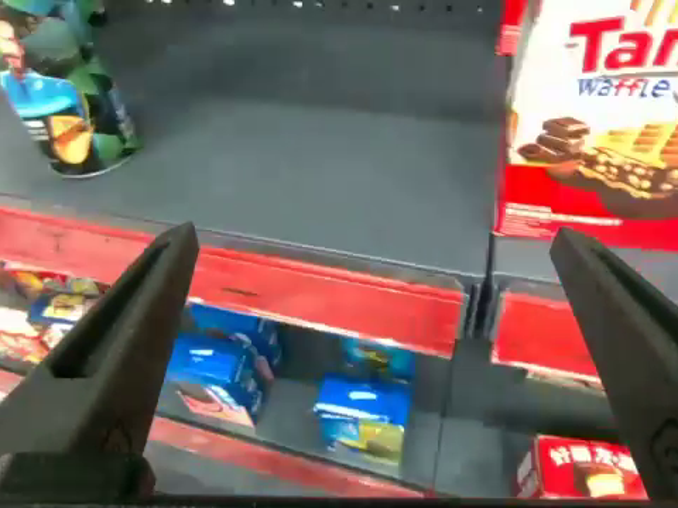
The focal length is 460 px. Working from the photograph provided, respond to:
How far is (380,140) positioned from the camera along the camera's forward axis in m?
0.32

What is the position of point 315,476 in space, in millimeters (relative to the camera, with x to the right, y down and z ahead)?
(-30, 282, 584)

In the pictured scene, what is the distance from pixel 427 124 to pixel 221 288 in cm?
17.9

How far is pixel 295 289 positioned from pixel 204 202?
86 mm

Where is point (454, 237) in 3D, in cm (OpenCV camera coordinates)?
(6.3, -0.9, 25.1)

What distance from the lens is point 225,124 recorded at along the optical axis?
34.7 cm

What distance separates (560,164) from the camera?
0.21m

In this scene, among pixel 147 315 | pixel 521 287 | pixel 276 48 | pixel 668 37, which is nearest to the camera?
pixel 147 315

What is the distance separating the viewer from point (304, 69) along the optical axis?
0.39 metres

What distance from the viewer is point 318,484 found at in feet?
1.93

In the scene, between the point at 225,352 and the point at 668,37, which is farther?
the point at 225,352

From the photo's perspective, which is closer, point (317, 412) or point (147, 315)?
point (147, 315)

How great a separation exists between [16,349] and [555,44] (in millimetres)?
750

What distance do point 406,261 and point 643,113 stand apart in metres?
0.12

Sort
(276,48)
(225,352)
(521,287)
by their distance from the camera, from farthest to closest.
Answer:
(225,352), (276,48), (521,287)

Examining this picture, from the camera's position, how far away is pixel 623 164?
19.9 centimetres

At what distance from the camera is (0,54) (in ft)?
0.84

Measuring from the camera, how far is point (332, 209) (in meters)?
0.28

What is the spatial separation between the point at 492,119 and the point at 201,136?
209 millimetres

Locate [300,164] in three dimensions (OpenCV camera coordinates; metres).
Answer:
(-0.026, -0.060, 0.308)

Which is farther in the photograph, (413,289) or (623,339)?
(413,289)

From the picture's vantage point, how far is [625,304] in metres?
0.09

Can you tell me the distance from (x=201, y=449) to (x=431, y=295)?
0.54 metres
